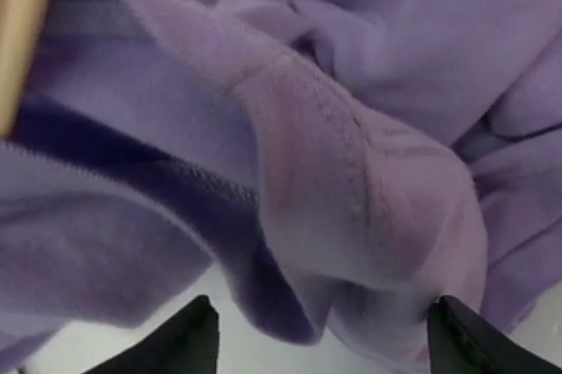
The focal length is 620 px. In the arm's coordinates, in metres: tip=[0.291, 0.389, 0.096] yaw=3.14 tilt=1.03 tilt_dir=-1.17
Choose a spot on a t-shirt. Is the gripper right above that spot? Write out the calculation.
T-shirt: pixel (370, 210)
Where the gripper would land: (328, 309)
Offset right in the picture ≈ 0.029 m
Offset up in the picture ≈ 0.021 m
Picture right, in the arm's axes = (cos(yaw), sin(yaw)) = (cos(3.14), sin(3.14)) = (-1.000, 0.002)
Picture up, in the arm's axes = (-sin(yaw), cos(yaw)) = (-0.002, -1.000)
Move = offset right × picture right + offset up × picture up = 0.029 × (-1.000, 0.002) + 0.021 × (-0.002, -1.000) = (-0.029, -0.021) m
New position = tip + move = (0.291, 0.389) + (-0.029, -0.021) = (0.262, 0.368) m
Distance to move = √((-0.029)² + (-0.021)²) = 0.036 m
Lined up (within 0.02 m)? 0.036 ≥ 0.02, so no
